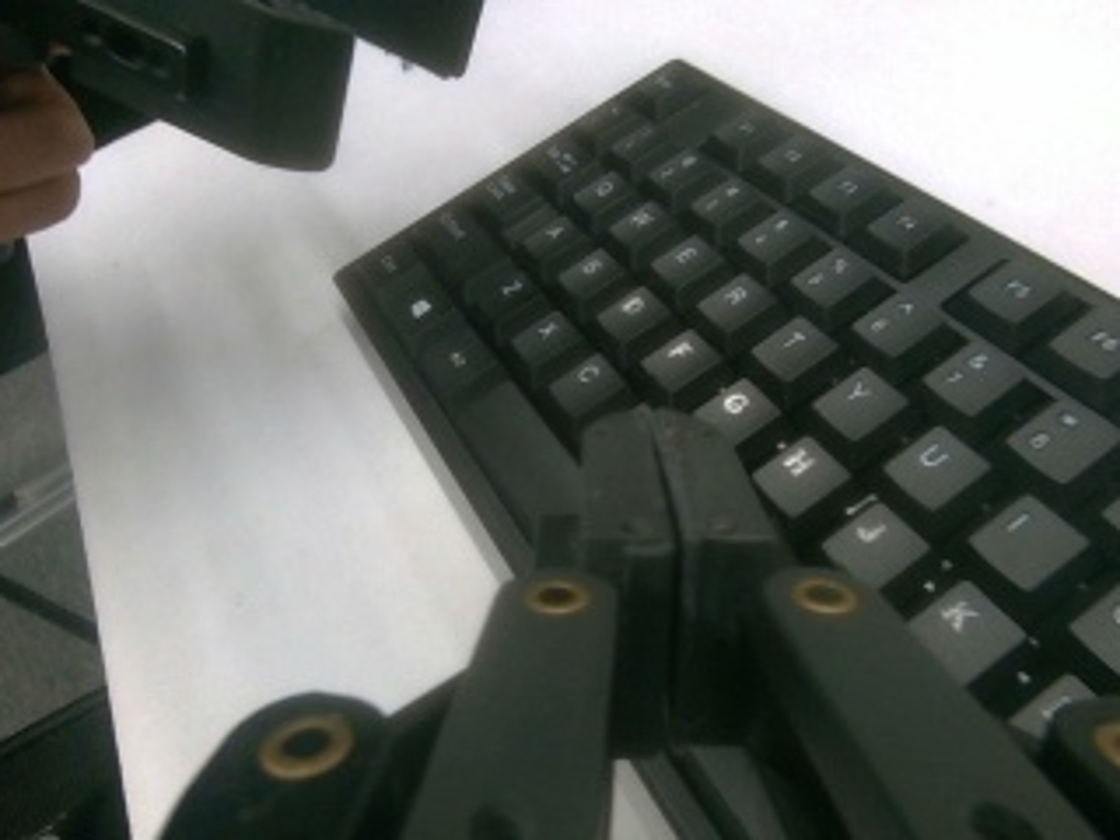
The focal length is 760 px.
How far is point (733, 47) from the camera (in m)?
0.27
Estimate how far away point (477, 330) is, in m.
0.20
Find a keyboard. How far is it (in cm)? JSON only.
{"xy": [1009, 453], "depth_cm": 13.4}
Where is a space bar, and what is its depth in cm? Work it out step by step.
Position in the image: (533, 470)
Edge pixels: (488, 479), (556, 436)
Span in pixels = sqrt((556 - 488)^2 + (479 - 436)^2) = 80 px
Real span: about 1.7 cm
Distance = focal length * real span / span in pixels = 760 * 1.7 / 80 = 16.1 cm
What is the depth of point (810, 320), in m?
0.17
